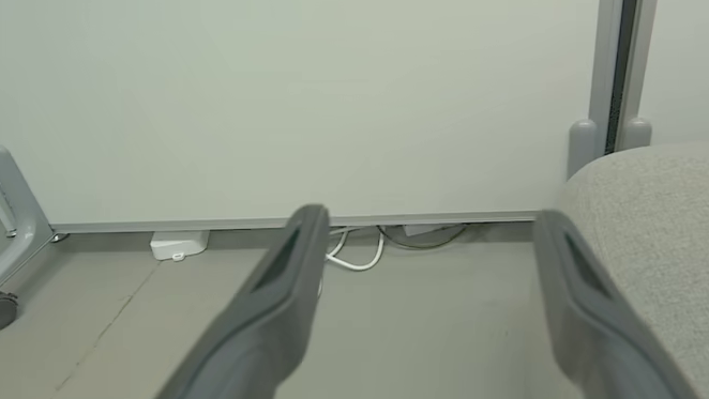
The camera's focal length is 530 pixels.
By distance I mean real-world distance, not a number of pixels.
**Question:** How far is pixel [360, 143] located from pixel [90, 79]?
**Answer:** 40.8 cm

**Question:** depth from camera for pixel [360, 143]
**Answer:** 81.1 cm

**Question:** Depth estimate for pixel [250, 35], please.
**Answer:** 74.7 cm

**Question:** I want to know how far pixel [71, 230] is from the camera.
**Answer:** 102.0 cm

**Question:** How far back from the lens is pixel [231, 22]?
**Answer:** 74.2 cm

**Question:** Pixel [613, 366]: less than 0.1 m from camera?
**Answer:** yes

